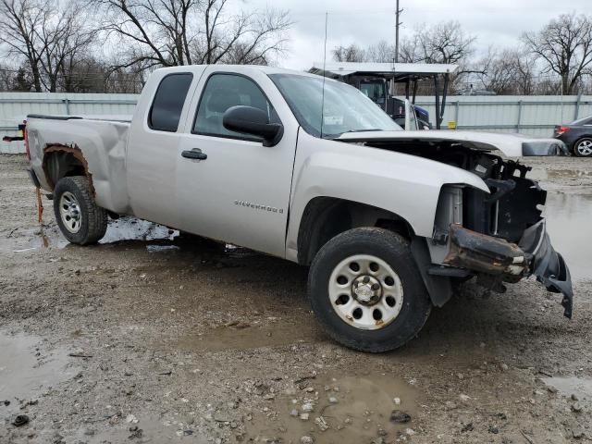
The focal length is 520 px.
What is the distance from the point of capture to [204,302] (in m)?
4.43

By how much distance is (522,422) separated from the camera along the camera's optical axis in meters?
2.74

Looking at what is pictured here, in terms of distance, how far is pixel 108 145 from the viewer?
5.25 metres

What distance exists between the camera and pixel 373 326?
3.41 m

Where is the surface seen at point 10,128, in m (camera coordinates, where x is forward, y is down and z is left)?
(18.75, -3.38, 10.27)

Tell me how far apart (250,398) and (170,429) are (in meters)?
0.48

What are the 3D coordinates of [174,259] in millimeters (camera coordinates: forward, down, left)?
(5676, 408, 1325)

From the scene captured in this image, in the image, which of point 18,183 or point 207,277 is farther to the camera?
point 18,183

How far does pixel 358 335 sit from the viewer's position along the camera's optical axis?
343 centimetres

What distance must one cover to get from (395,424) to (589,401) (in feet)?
3.82

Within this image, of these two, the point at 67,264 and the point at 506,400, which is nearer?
the point at 506,400

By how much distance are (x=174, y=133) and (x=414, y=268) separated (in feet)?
8.16

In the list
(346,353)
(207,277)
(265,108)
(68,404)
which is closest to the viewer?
(68,404)

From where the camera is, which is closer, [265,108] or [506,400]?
[506,400]

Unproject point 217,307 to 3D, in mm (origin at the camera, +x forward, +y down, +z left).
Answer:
(4312, 708, 647)

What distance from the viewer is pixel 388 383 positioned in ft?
10.3

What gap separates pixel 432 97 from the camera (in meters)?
20.9

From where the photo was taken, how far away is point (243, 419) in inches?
108

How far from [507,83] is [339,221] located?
5014cm

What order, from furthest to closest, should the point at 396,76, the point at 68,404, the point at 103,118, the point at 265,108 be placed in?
the point at 396,76
the point at 103,118
the point at 265,108
the point at 68,404

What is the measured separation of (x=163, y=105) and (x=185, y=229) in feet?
3.85

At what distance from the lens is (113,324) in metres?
3.94

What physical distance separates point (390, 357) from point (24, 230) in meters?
5.55
